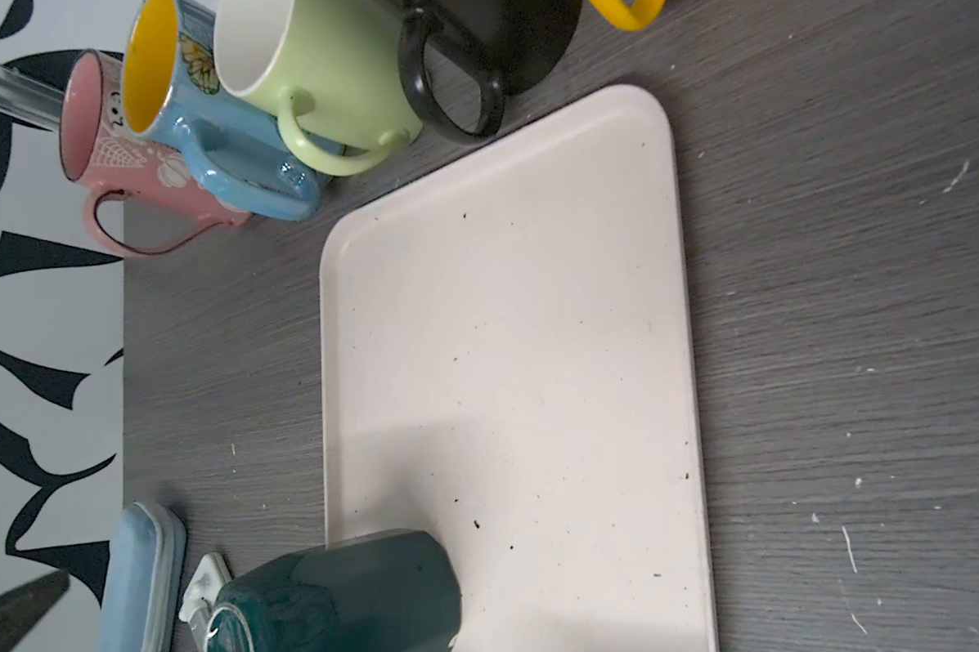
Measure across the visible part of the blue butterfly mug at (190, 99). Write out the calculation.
Physical span ≈ 14.3 cm
Edges: (136, 17), (267, 215)
Span in the image = √((267 - 136)² + (215 - 17)²) = 237 px
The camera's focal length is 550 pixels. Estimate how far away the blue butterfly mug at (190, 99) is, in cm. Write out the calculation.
Distance = focal length · physical span / span in the image = 550 · 14.3 / 237 = 33.2 cm
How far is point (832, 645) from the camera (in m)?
0.22
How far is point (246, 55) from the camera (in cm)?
32.2
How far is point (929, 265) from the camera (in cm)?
20.6
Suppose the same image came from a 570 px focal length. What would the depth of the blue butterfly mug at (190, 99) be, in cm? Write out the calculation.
Distance = focal length · physical span / span in the image = 570 · 14.3 / 237 = 34.4 cm
